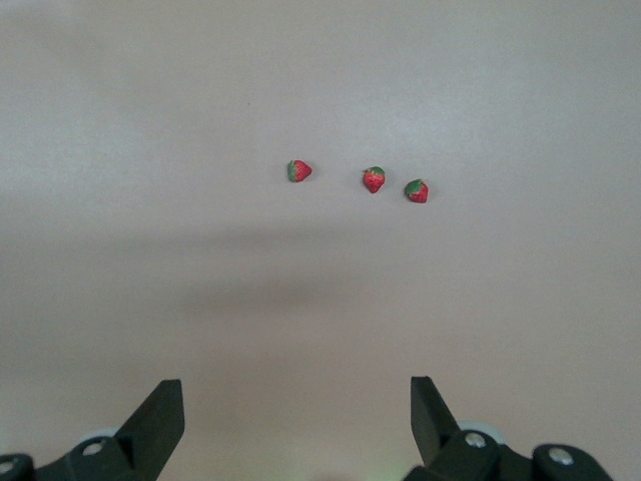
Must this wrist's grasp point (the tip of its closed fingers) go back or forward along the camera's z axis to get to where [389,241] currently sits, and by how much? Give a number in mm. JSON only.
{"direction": "forward", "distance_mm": 445}

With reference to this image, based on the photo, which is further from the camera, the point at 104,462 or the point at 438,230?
the point at 438,230

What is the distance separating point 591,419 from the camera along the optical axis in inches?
24.87

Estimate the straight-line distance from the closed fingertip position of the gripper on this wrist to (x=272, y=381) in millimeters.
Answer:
540

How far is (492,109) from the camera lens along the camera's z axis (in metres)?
0.561

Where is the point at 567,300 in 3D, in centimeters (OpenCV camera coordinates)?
(38.2, 9.1, 60.1)

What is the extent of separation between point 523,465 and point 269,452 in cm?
69.2

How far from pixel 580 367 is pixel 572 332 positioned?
0.062 meters

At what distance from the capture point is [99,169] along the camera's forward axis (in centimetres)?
62.2

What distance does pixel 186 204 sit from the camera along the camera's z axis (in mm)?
622

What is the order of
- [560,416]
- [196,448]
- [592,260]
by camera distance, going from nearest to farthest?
[592,260]
[560,416]
[196,448]

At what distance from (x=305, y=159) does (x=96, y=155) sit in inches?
13.35

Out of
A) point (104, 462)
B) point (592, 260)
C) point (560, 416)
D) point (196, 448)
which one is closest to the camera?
point (104, 462)

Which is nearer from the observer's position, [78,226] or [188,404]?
[78,226]

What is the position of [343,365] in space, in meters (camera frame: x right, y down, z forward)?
(0.034, 0.207, 0.651)

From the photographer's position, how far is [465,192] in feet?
1.922

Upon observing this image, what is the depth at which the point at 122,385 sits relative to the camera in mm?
690

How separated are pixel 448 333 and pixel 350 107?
38.7 cm

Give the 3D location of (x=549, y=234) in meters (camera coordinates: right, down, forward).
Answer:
(0.344, -0.011, 0.585)

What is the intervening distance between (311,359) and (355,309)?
4.54 inches

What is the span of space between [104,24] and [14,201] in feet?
1.075

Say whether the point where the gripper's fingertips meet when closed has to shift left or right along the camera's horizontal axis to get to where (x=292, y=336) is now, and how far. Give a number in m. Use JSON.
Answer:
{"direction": "left", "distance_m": 0.039}

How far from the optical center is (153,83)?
59.1cm

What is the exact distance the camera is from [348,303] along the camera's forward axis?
63.2 cm

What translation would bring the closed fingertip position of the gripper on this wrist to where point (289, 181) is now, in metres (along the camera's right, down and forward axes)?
(-0.041, -0.153, 0.440)

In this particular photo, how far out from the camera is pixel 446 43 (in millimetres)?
550

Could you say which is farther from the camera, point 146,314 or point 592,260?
point 146,314
